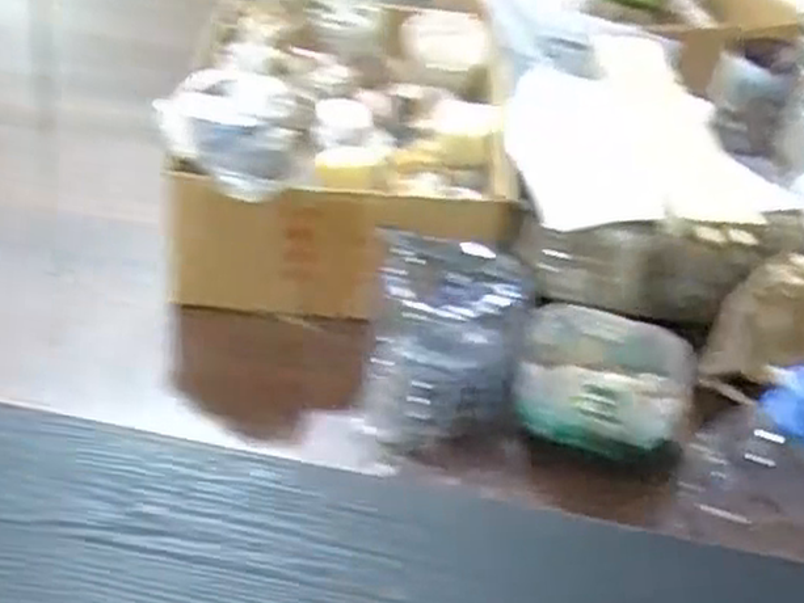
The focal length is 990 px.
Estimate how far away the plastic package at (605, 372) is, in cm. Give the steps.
Edges: (518, 364), (690, 410)
Actual span ≈ 11.7 cm
Span in the image = √((690 - 518)² + (410 - 364)²) = 178 px
Distance from the camera = focal length × actual span / span in the image = 990 × 11.7 / 178 = 65.1 cm
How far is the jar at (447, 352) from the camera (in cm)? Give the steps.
Edges: (410, 231), (410, 450)
Actual span ≈ 14.6 cm
Span in the image = 450 - 231 = 219 px
Distance from the camera = focal length × actual span / span in the image = 990 × 14.6 / 219 = 66.0 cm
